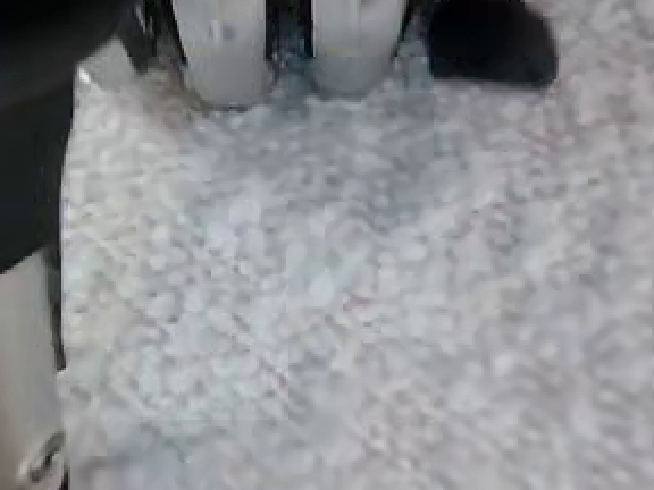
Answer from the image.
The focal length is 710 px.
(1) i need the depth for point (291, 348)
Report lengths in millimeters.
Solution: It's roughly 126mm from the lens.
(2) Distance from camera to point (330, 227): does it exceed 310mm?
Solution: no
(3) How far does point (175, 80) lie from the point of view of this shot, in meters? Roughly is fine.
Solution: Looks like 0.14m.
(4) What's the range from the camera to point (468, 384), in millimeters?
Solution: It's about 129mm away.
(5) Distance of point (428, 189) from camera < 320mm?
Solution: yes
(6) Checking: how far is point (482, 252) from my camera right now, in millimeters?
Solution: Roughly 135mm.
